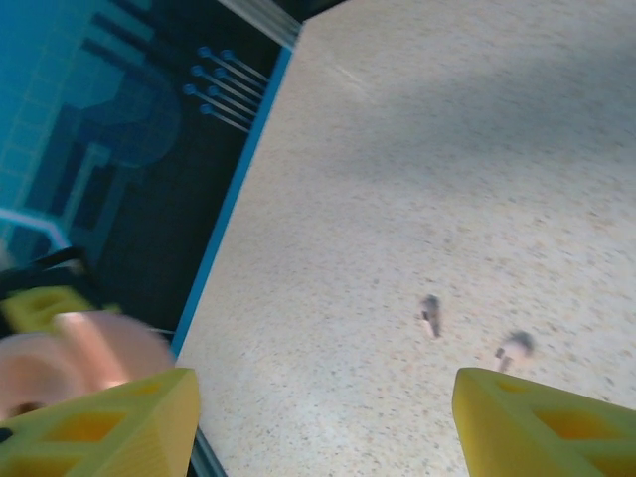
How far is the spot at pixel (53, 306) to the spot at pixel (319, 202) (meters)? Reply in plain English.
approx 0.393 m

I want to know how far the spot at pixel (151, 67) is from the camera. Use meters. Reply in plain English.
The camera is 0.661 m from the spot at pixel (151, 67).

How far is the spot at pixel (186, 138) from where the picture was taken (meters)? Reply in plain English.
0.717 m, roughly.

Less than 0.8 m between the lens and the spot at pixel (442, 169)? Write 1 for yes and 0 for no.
1

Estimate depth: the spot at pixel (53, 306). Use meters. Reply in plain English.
0.138 m from the camera.

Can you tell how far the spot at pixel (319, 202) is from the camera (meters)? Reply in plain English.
It's 0.511 m away.

